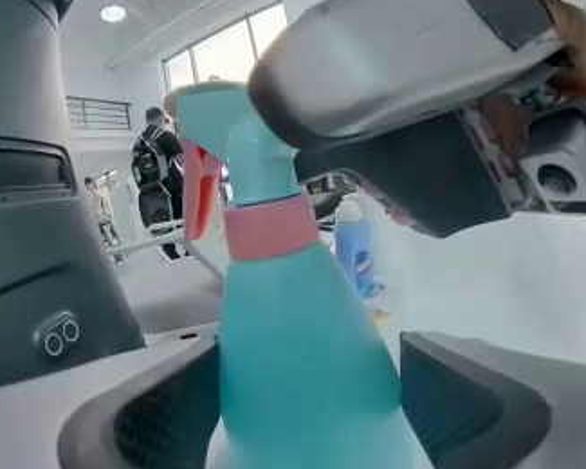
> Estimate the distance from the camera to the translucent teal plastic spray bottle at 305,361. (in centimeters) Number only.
9.1
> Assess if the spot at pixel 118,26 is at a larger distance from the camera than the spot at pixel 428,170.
yes
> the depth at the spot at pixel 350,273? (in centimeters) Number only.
28.5
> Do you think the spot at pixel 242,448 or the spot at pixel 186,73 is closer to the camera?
spot at pixel 242,448
